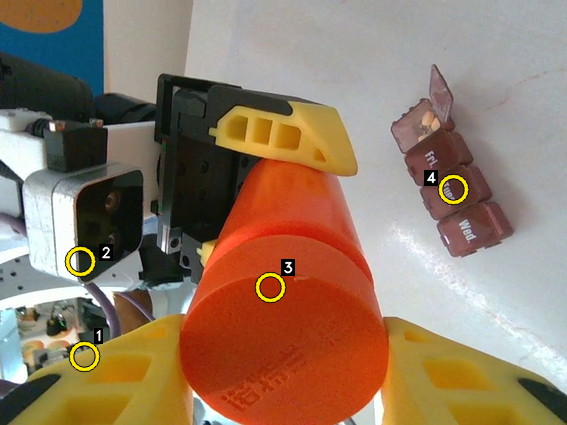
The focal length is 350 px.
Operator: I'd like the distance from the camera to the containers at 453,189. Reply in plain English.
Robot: The camera is separated from the containers at 453,189 by 24.3 cm.
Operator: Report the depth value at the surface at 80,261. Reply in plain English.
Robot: From where the picture was taken, the surface at 80,261 is about 13.1 cm away.
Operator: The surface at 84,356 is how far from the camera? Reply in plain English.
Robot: In this image, the depth of the surface at 84,356 is roughly 7.0 cm.
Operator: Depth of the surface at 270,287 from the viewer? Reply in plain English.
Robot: Relative to the camera, the surface at 270,287 sits at a depth of 7.3 cm.
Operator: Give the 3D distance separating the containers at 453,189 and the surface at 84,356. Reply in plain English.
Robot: In the real scene, the containers at 453,189 and the surface at 84,356 are separated by 24.0 cm, point to point.
